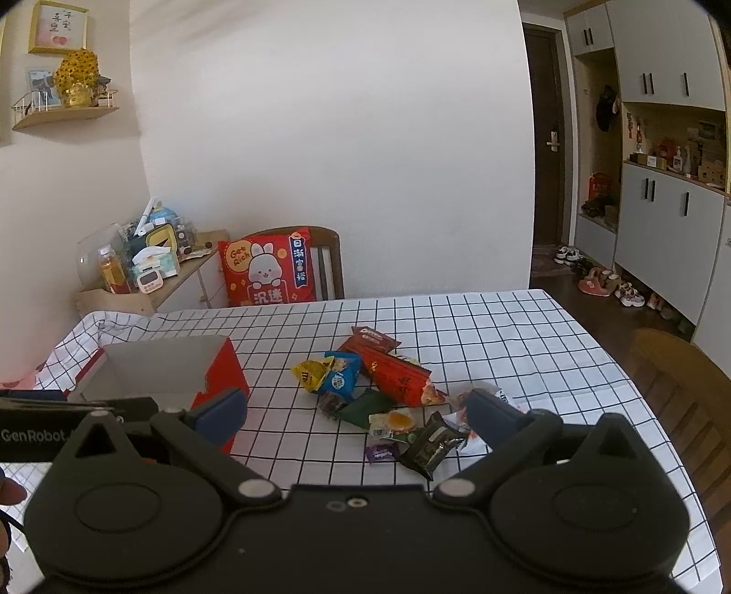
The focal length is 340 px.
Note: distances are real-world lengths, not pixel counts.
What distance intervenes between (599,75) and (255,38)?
2.791m

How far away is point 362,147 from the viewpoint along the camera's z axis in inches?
45.11

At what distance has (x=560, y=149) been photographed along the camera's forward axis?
7.836 ft

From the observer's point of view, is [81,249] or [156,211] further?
[156,211]

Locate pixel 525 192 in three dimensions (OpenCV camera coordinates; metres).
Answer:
(0.668, -0.484, 1.191)

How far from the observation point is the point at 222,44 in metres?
0.931

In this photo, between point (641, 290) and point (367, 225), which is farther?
point (641, 290)

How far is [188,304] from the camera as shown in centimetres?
99.3

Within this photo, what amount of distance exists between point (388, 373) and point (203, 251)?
3.305 feet

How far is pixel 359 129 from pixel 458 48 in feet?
1.661

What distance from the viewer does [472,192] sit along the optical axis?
1208 mm

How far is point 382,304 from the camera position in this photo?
0.718m

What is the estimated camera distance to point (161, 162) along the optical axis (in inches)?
45.65

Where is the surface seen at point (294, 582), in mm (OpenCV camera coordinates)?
(-9, 37, 36)

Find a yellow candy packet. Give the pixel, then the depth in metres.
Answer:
(311, 375), 0.473 metres

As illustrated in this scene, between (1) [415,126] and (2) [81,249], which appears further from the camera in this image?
(1) [415,126]

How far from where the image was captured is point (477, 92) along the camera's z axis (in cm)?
101.5

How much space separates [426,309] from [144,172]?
1299 millimetres
